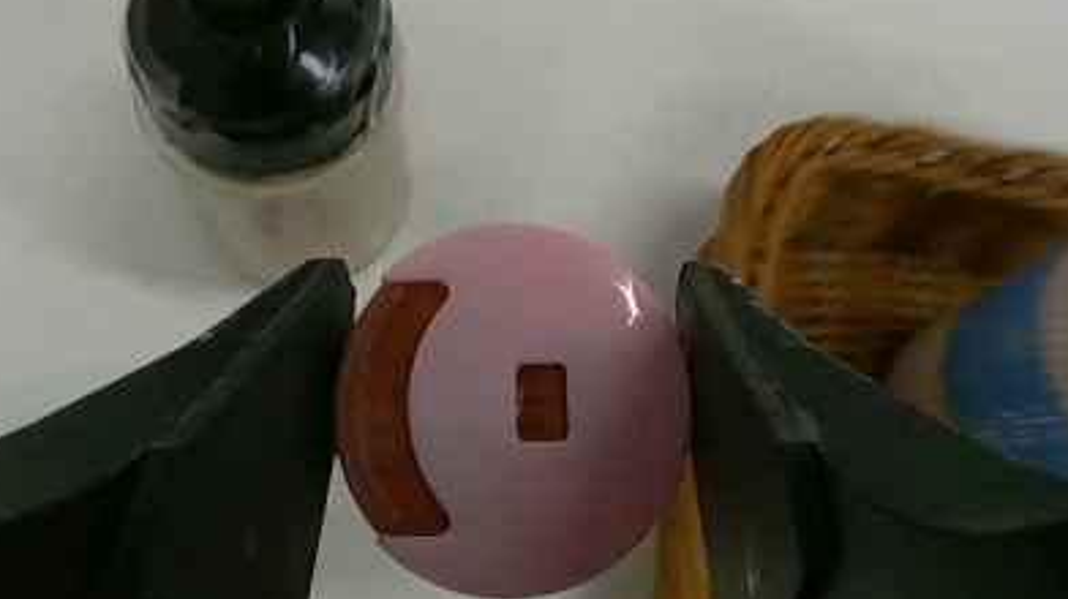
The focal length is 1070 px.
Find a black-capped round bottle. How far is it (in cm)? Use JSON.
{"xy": [260, 34], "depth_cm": 21.7}
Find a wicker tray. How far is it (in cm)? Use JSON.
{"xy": [867, 230], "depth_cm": 31.7}
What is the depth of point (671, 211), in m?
0.338
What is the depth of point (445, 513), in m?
0.128
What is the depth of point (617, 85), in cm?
35.4
